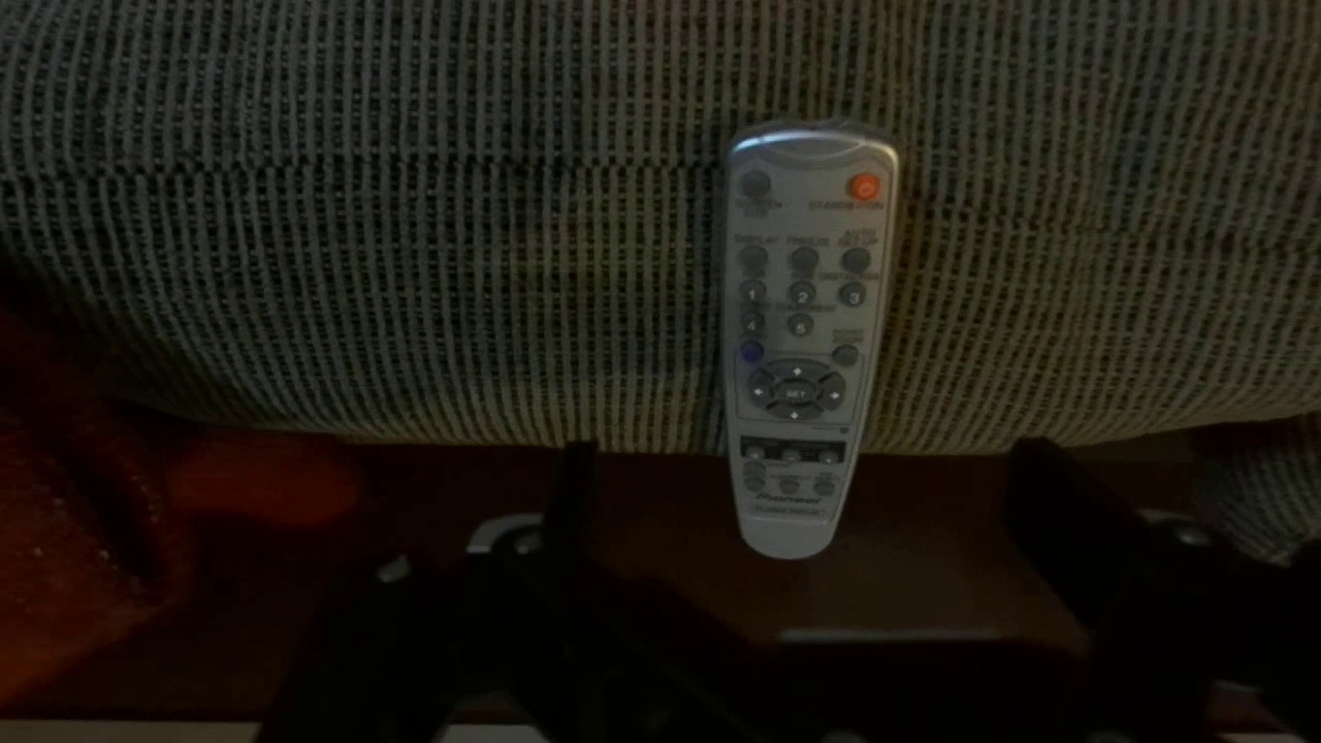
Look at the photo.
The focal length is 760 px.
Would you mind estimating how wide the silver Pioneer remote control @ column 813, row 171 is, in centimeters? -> 4.6 cm
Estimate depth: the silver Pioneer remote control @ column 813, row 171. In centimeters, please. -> 19.4 cm
